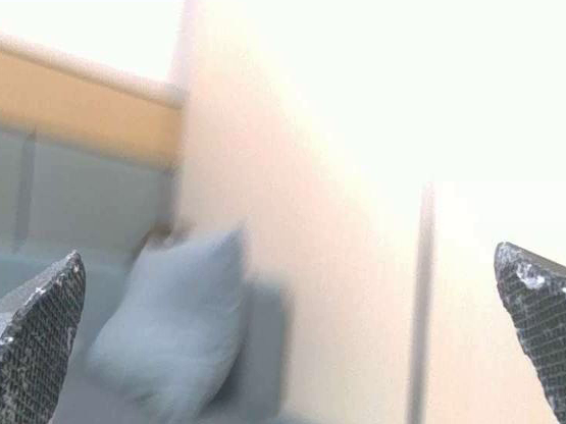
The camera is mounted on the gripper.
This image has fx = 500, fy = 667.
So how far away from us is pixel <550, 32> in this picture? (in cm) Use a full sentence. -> Pixel <550, 32> sits 78.1 centimeters from the camera.
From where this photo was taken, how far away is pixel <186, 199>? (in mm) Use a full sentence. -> The camera is separated from pixel <186, 199> by 1716 millimeters.
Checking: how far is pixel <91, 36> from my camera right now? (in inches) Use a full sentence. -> The distance from the camera to pixel <91, 36> is 70.2 inches.
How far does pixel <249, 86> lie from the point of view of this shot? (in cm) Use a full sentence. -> The range from the camera to pixel <249, 86> is 143.7 centimeters.
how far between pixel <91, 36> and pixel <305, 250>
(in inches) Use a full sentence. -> From pixel <91, 36> to pixel <305, 250> it is 42.5 inches.
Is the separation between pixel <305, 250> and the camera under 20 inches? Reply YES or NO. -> NO.
